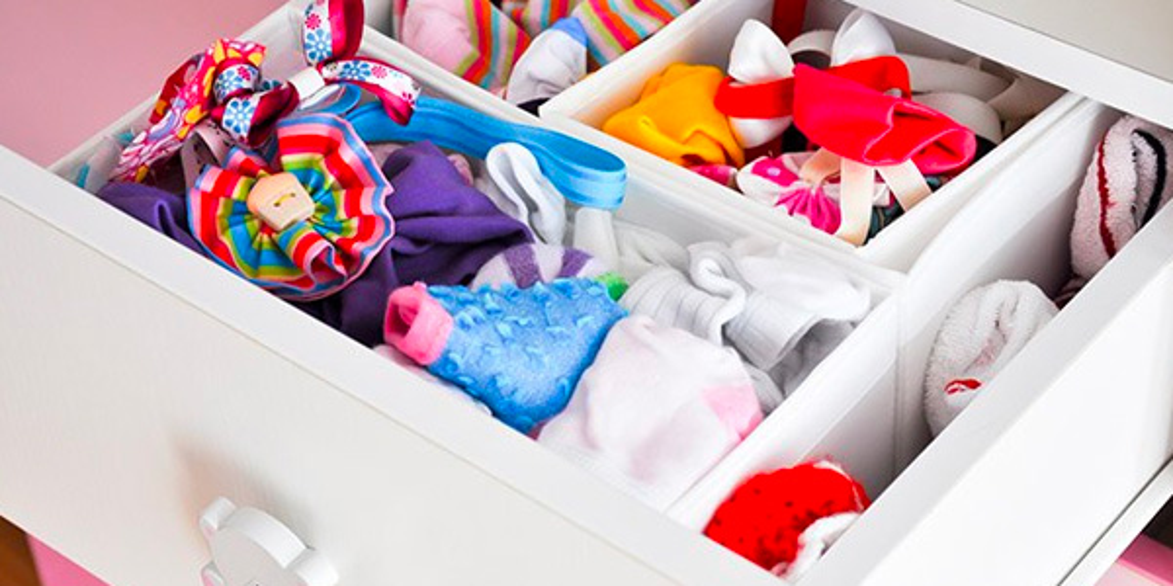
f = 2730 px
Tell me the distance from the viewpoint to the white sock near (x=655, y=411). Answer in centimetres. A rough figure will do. 105 centimetres.
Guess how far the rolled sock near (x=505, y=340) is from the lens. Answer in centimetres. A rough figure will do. 107 centimetres.
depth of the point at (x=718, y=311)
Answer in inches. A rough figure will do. 43 inches.
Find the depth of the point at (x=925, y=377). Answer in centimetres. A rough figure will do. 113 centimetres.
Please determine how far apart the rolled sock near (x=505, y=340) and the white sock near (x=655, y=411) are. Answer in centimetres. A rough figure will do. 7 centimetres.
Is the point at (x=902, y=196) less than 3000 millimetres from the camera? Yes.
